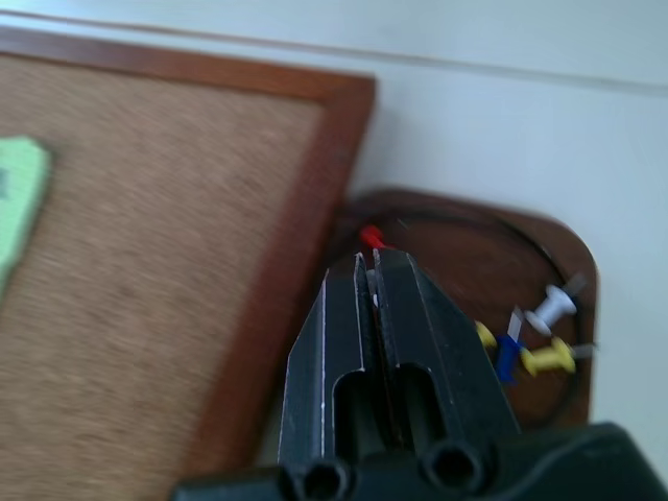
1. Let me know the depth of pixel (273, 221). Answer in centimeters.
15.0 cm.
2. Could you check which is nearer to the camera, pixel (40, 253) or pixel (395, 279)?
Pixel (395, 279).
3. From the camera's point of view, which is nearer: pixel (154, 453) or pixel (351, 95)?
Pixel (154, 453).
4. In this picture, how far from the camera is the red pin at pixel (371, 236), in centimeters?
14.9 cm.
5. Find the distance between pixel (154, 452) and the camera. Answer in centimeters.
12.0 cm.
